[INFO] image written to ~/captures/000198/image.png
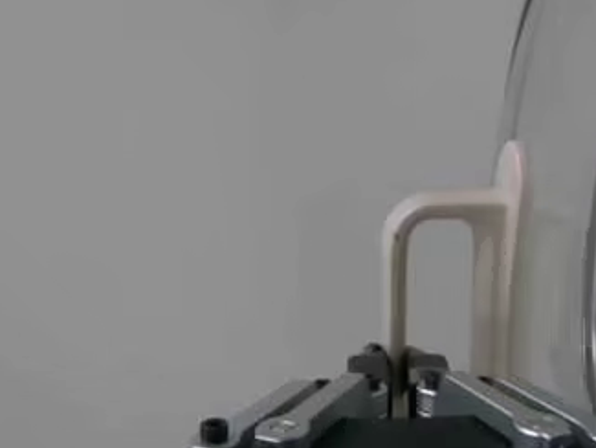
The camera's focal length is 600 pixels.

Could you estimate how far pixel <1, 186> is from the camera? 59.3cm
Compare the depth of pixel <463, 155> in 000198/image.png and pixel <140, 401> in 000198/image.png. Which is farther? pixel <140, 401> in 000198/image.png
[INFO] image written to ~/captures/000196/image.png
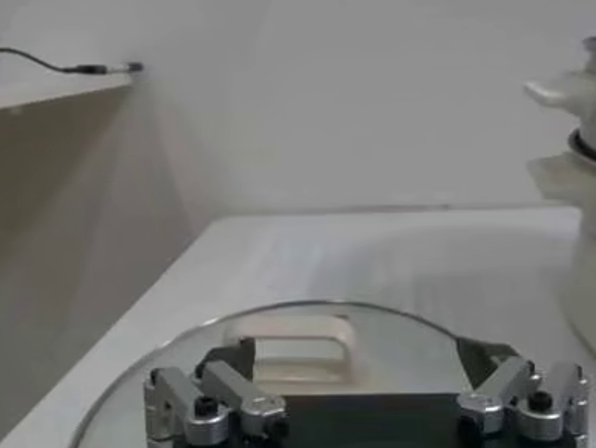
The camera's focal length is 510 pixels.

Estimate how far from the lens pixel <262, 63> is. 66.3cm
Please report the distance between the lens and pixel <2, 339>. 91.2cm
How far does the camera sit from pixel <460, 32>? 60.1cm
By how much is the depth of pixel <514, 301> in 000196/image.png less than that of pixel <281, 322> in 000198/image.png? 14.3cm
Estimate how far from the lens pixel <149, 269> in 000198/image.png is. 59.0cm
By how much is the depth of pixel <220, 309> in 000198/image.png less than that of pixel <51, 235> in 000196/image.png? 22.7cm
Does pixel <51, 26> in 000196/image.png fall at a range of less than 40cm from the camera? no
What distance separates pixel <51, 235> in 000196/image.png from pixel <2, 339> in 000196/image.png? 24.6cm
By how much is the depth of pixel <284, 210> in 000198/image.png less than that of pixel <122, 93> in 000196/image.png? 15.0cm
